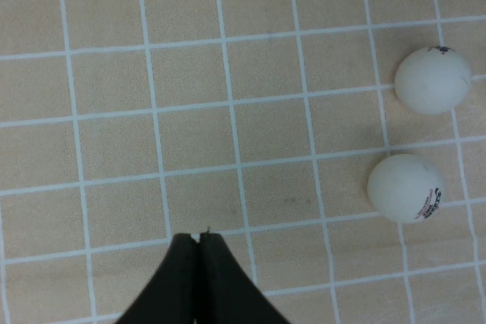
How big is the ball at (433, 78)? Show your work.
Real span ≈ 3.8 cm
Endpoints: (433, 46), (433, 114)
Span in the image = 114 - 46 = 68 px
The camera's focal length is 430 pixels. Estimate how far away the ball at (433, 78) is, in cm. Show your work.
Distance = focal length × real span / span in the image = 430 × 3.8 / 68 = 24.0 cm
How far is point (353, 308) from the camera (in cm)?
26.1
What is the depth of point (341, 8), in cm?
27.5
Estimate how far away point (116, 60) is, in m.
0.260
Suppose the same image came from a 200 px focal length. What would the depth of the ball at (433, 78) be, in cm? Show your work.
Distance = focal length × real span / span in the image = 200 × 3.8 / 68 = 11.2 cm
